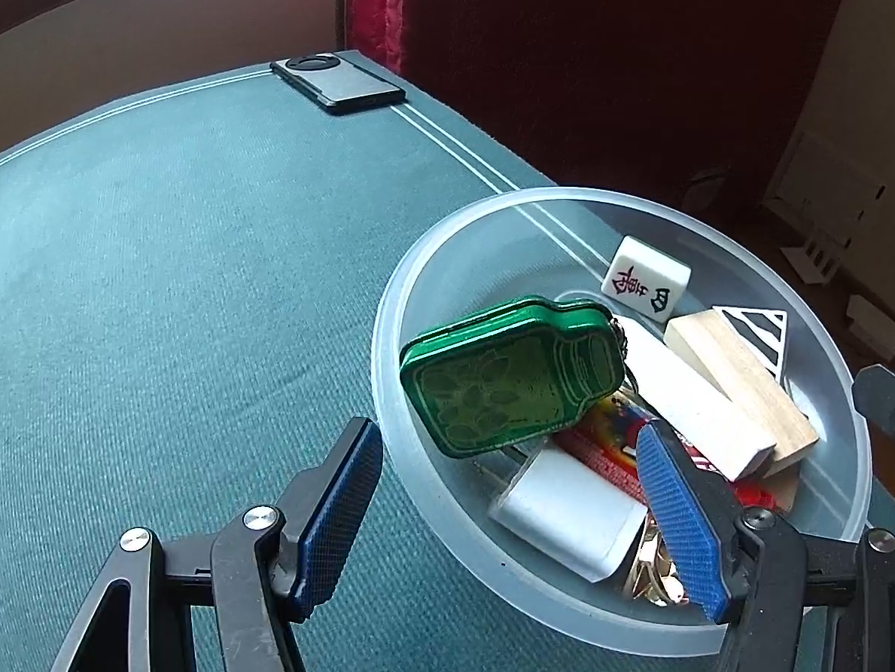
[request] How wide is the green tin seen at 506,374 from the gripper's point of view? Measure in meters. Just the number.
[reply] 0.041
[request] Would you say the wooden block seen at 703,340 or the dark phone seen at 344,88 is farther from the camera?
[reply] dark phone
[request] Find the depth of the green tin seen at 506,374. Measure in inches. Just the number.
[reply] 5.2
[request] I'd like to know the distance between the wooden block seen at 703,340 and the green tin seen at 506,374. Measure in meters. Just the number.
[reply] 0.120
